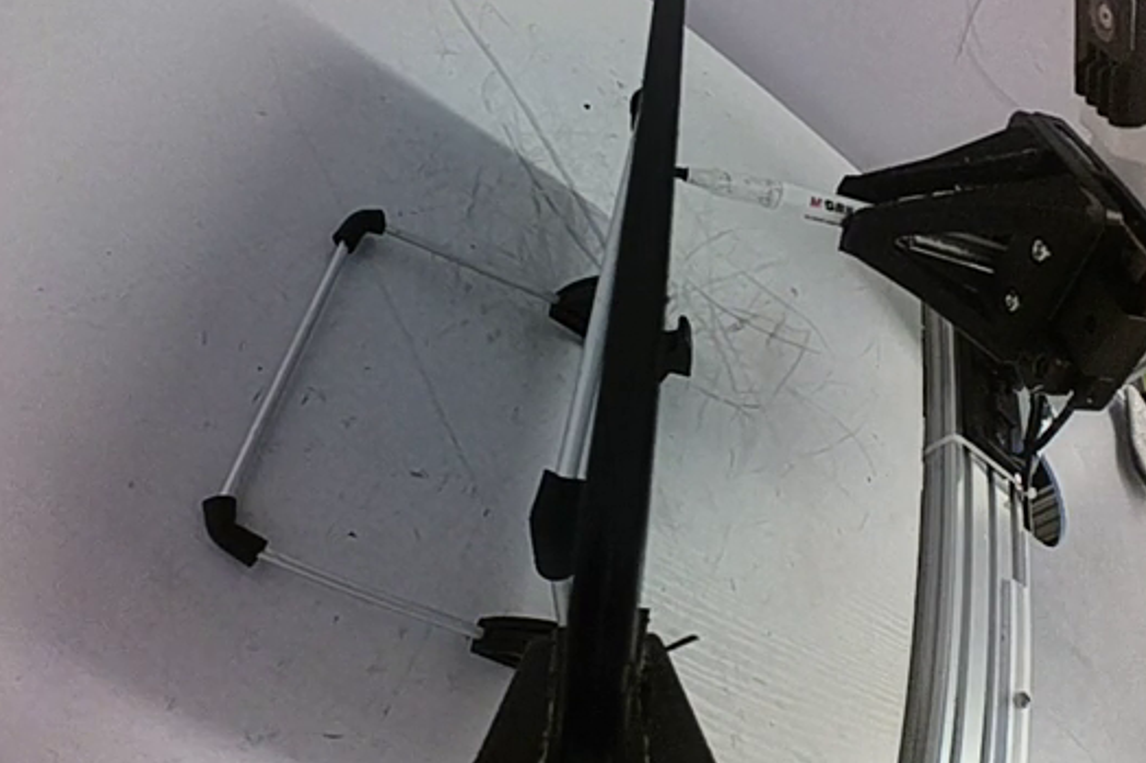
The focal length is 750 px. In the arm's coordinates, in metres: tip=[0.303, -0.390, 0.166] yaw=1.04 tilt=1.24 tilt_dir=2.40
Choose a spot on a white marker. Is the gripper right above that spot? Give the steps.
White marker: pixel (825, 208)
Spot straight below the gripper: (340, 736)
Offset right in the picture ≈ 0.082 m
Offset up in the picture ≈ 0.141 m
Picture right, in the arm's axes = (cos(yaw), sin(yaw)) = (cos(1.04), sin(1.04)) = (0.506, 0.862)
Picture up, in the arm's axes = (-sin(yaw), cos(yaw)) = (-0.862, 0.506)
Move = offset right × picture right + offset up × picture up = 0.082 × (0.506, 0.862) + 0.141 × (-0.862, 0.506) = (-0.080, 0.142) m
Goal = tip + move = (0.303, -0.390) + (-0.080, 0.142) = (0.223, -0.248) m
Length of the move = √((-0.080)² + 0.142²) = 0.163 m
Lined up (within 0.02 m)? 0.163 ≥ 0.02, so no
